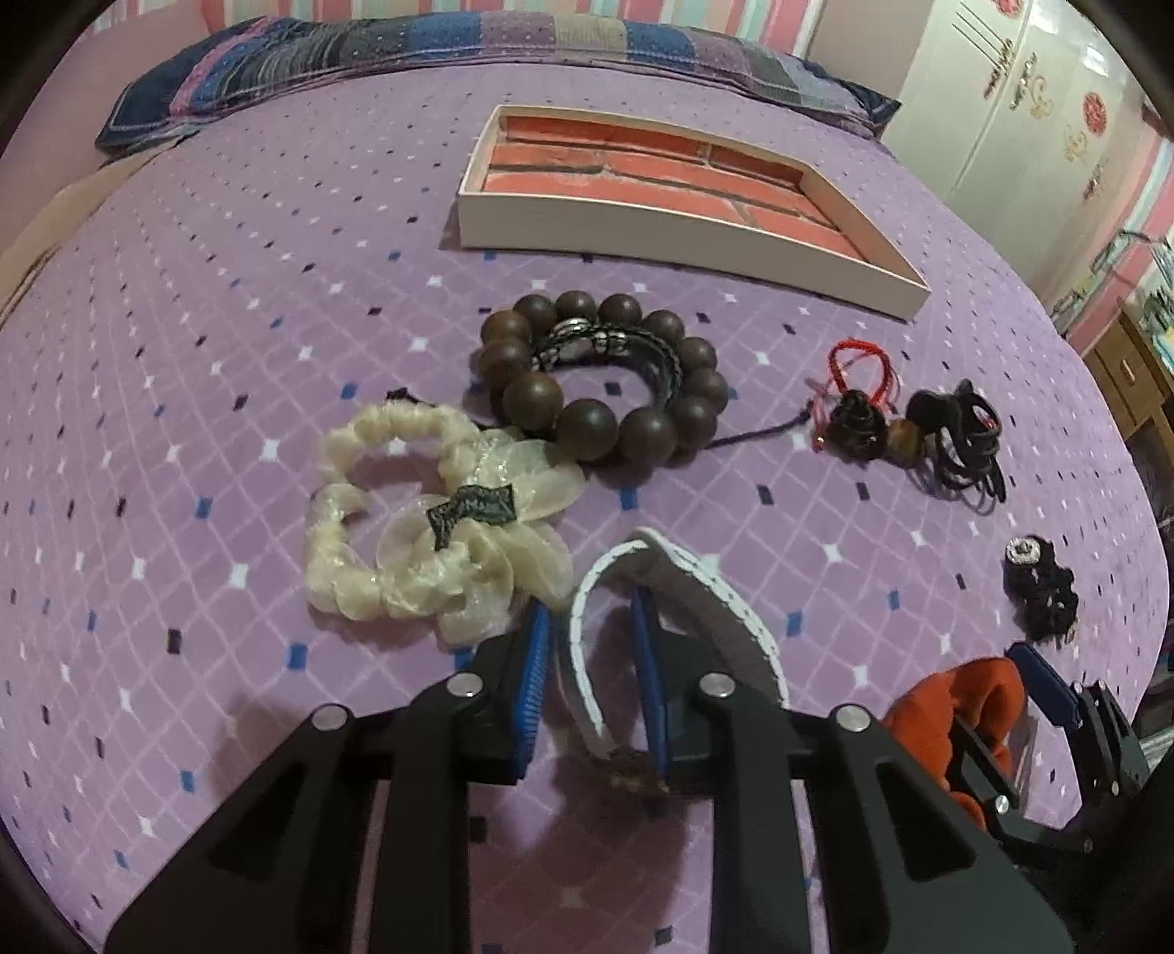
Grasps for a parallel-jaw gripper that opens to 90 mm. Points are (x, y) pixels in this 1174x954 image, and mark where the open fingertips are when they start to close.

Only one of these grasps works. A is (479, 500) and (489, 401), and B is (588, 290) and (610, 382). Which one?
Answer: B

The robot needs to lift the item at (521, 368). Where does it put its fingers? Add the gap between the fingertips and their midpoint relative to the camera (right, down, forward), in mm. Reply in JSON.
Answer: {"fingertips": [[472, 426], [722, 448]], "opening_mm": 90, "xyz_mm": [5, -16, 156]}

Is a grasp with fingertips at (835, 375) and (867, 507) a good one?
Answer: No

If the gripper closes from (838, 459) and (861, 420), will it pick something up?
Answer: Yes

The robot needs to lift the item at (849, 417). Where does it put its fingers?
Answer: [[800, 394], [896, 481]]

